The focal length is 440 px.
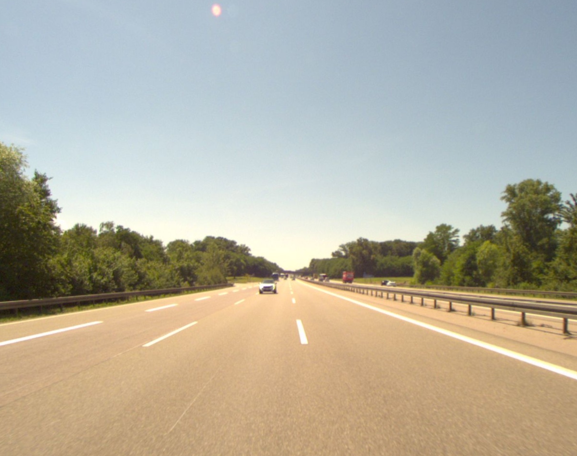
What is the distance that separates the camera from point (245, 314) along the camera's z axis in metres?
20.2

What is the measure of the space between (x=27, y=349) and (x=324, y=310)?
44.4ft

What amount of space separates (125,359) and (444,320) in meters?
11.2

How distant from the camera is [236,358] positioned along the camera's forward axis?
906cm

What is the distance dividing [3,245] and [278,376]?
22.1m

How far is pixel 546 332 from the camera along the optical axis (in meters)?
12.1

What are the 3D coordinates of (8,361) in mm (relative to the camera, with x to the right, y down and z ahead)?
(-6026, 2902, 9229)

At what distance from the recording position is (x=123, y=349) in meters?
10.5

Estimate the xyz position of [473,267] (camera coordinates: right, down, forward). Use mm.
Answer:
(31904, 7013, 74682)

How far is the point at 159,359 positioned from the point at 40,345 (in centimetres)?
452

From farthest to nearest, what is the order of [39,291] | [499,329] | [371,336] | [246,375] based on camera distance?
[39,291], [499,329], [371,336], [246,375]

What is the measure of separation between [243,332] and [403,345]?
17.3 feet

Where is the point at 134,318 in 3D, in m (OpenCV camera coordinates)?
(-6.78, 4.07, 19.11)

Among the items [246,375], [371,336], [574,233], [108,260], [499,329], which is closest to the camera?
[246,375]

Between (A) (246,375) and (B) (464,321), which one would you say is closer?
(A) (246,375)

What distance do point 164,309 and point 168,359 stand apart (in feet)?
51.7

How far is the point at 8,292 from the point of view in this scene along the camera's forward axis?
22850 millimetres

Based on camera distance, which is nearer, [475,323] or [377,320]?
[475,323]

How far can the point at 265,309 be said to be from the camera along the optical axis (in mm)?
22608

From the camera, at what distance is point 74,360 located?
9.07 metres

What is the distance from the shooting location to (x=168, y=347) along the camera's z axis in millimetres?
10521

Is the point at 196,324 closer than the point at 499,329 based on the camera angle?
No

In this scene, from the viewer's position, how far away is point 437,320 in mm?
15568
